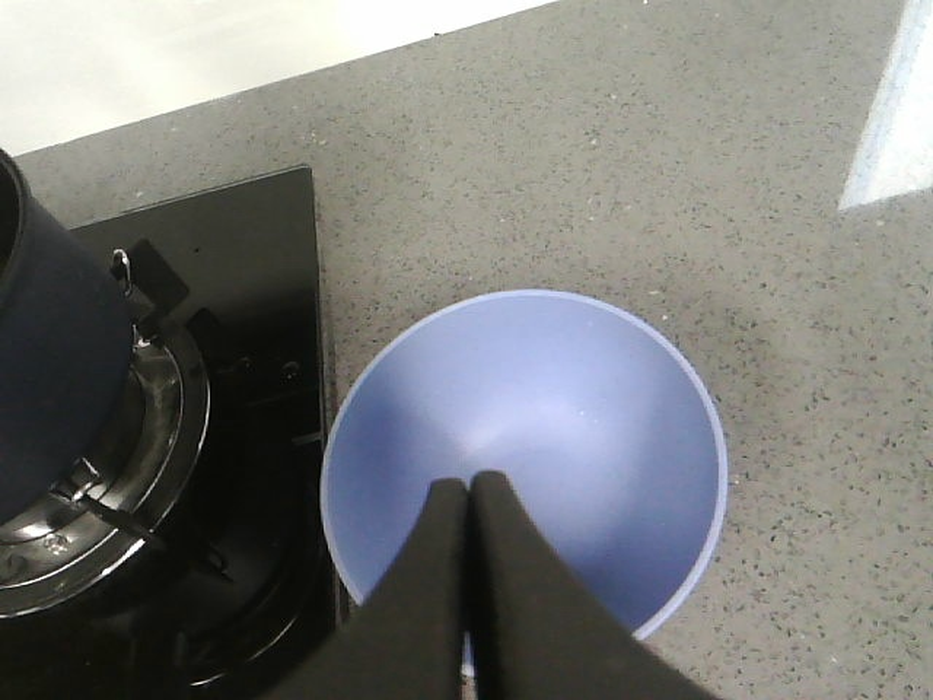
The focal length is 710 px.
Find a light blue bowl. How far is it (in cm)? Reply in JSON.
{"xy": [551, 390], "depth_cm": 33.5}
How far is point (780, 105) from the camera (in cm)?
43.3
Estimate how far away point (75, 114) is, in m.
0.528
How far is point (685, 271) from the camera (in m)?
0.382
